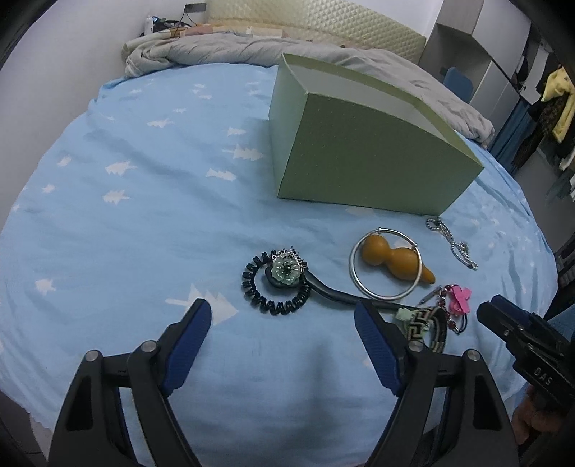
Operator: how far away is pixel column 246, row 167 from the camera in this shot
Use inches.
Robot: 9.1 inches
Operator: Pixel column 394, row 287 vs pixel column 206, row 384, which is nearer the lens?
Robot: pixel column 206, row 384
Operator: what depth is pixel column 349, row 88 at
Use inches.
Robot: 10.2 inches
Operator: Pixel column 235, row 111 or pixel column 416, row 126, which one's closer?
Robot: pixel column 416, row 126
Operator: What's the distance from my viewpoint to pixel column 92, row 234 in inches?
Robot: 6.0 inches
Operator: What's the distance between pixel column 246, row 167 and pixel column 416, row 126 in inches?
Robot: 7.0 inches
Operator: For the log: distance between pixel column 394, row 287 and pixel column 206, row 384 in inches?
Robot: 6.8 inches
